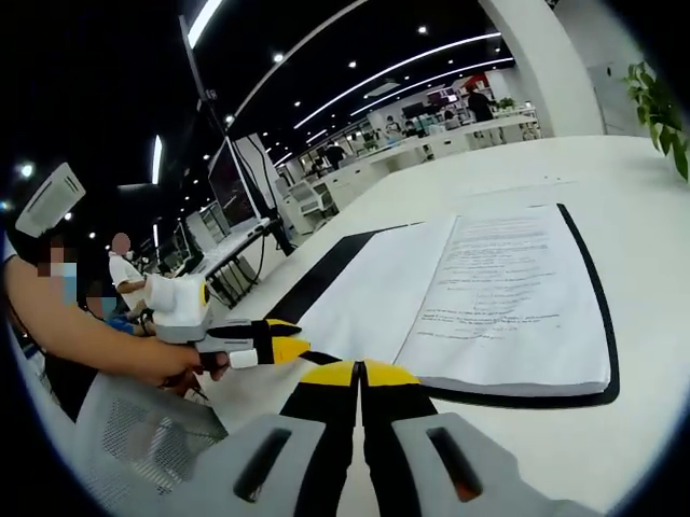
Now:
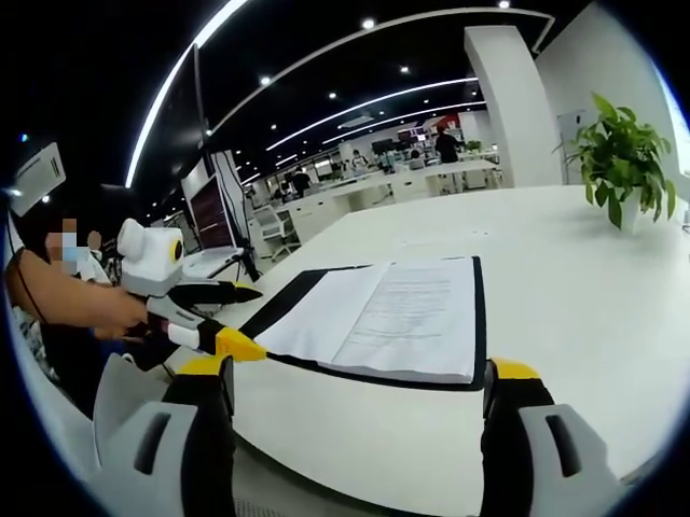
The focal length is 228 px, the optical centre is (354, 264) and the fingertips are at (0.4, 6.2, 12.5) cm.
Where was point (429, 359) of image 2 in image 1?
[555, 359]
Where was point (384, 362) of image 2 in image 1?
[482, 368]
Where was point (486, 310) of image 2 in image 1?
[597, 275]
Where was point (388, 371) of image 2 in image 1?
[492, 384]
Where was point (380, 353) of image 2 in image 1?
[471, 352]
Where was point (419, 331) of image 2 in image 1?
[526, 310]
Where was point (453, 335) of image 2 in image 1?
[576, 314]
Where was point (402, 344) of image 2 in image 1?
[504, 333]
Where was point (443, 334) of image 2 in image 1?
[561, 313]
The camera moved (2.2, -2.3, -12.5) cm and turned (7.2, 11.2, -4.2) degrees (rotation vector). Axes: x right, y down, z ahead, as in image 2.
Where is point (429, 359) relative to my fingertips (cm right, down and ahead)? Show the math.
Same point in image 1: (555, 359)
Lens distortion: too large to triangulate
Estimated depth ~ 24.3 cm
Right of the camera ~ 8.9 cm
Down from the camera ~ 11.3 cm
Offset = (right, down, depth) - fingertips = (8.9, 11.3, 24.3) - (0.4, 6.2, 12.5) = (8.5, 5.1, 11.8) cm
Between the fingers? no
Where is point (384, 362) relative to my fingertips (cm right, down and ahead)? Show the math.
Same point in image 1: (482, 368)
Lens distortion: too large to triangulate
Estimated depth ~ 26.3 cm
Right of the camera ~ 3.7 cm
Down from the camera ~ 12.2 cm
Offset = (right, down, depth) - fingertips = (3.7, 12.2, 26.3) - (0.4, 6.2, 12.5) = (3.3, 6.0, 13.8) cm
Between the fingers? no
